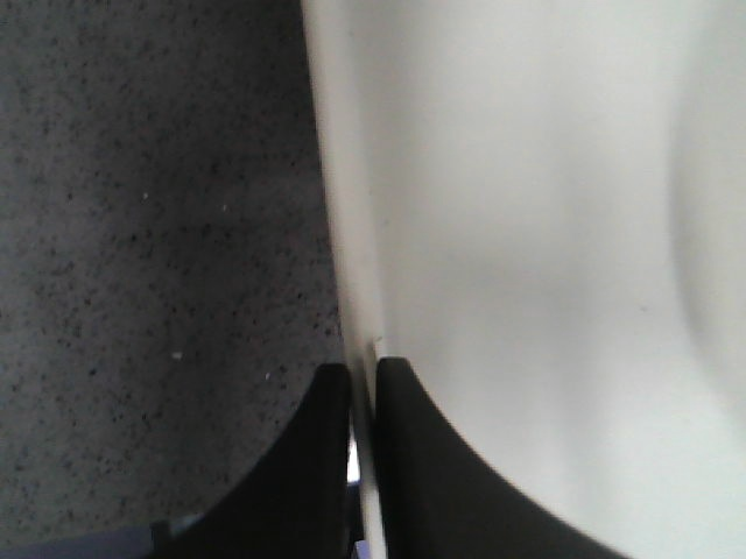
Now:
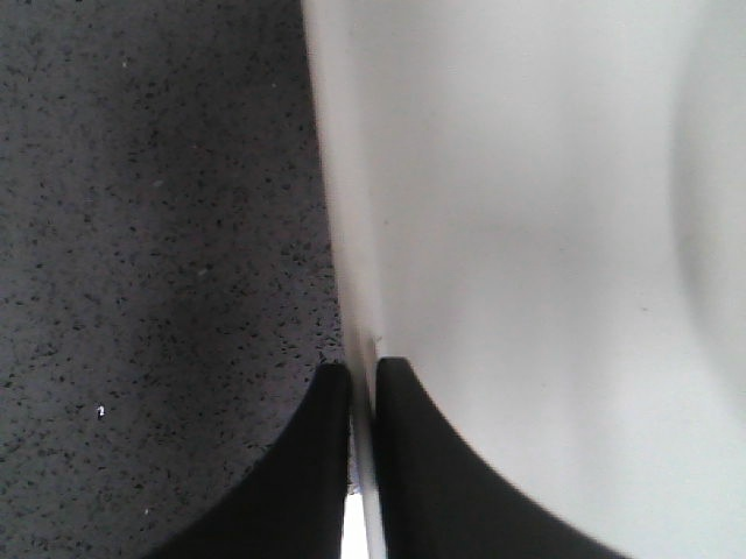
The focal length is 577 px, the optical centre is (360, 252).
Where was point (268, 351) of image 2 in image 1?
[164, 360]
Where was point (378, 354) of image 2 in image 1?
moved
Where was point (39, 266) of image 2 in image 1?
out of view
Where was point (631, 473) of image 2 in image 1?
hidden
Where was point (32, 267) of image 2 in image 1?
out of view
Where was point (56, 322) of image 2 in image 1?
out of view
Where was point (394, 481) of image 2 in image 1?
on the gripper
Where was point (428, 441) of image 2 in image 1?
on the gripper
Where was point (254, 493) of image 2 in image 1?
on the gripper
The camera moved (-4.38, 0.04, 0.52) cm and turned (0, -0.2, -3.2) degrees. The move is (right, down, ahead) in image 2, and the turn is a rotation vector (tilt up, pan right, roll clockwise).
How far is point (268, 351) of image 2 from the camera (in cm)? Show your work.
In image 1: (164, 360)
Lens distortion: small
Corrected for the turn = (164, 360) rotated by (0, 0.2, 3.2) degrees = (161, 349)
Parallax in x = 161 - 268 = -107 px
Pixels from centre = 161 - 360 = -199 px
Depth = (focal length · move right - pixels from centre · move ahead) / parallax = (577 · (-4.38) - (-199) · 0.52) / (-107) = (-2527.26 - (-103.48)) / (-107) = -2423.78 / (-107) = 22.7 cm
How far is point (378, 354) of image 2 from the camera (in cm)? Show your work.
In image 1: it moved, so can't triangulate
Depth ≈ 16.2 cm
